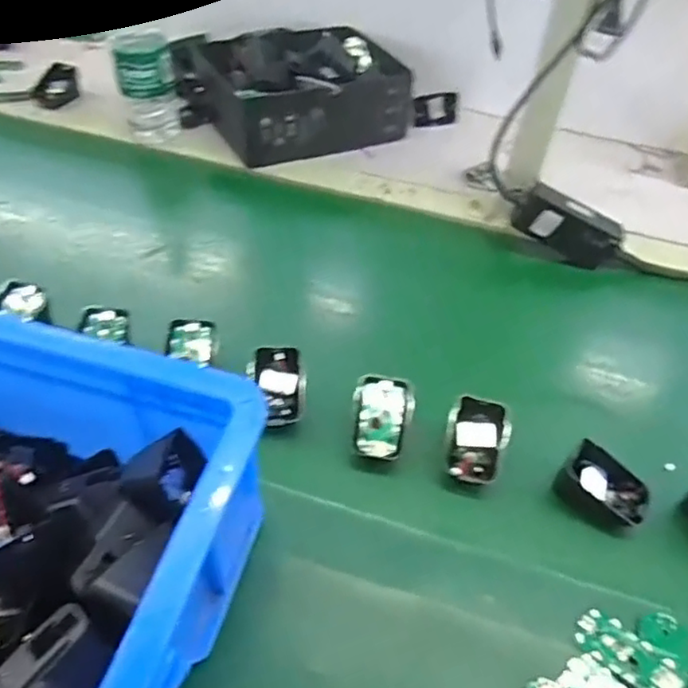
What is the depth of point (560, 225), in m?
0.667
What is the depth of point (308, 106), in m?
0.795
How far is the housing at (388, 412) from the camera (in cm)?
50.8
